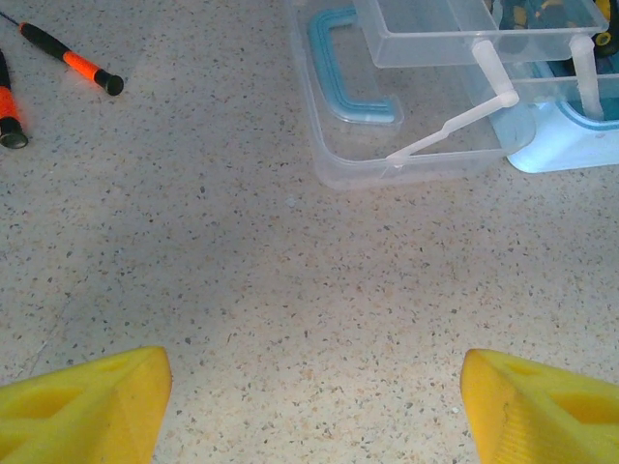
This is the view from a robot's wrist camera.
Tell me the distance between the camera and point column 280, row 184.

28.0 cm.

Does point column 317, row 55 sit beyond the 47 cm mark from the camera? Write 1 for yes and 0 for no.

0

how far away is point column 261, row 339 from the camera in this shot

23.6 cm.

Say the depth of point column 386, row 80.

33.3 cm.

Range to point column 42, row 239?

24.2 cm.

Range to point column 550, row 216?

30.0 cm.

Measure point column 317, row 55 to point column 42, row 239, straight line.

25.7 cm.

